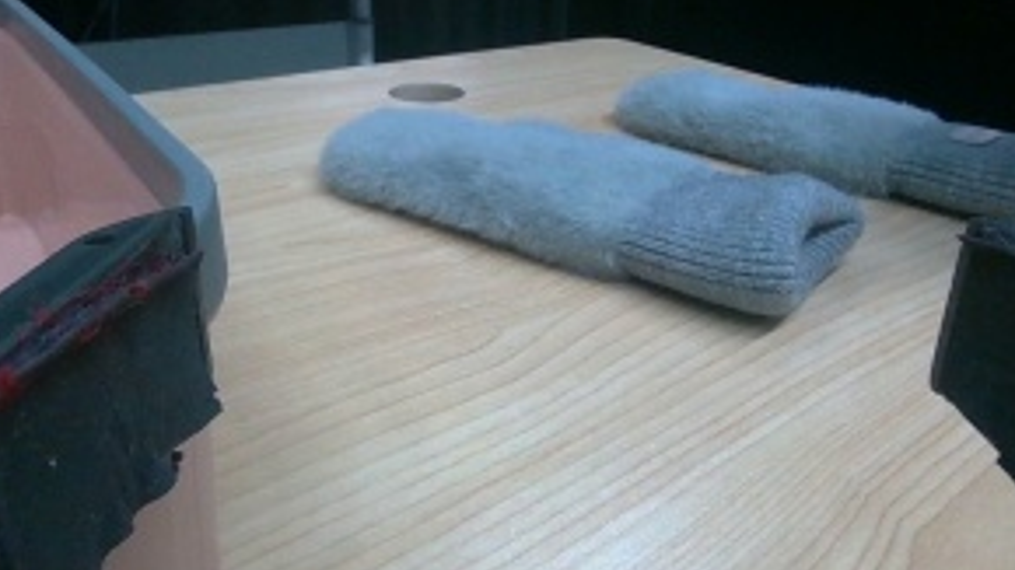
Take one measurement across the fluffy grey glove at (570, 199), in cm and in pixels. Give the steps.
Actual size ≈ 21.4 cm
Edges: (328, 146), (837, 258)
Apparent size = √((837 − 328)² + (258 − 146)²) = 521 px
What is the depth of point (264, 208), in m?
0.325
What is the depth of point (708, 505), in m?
0.179
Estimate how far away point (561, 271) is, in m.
0.285
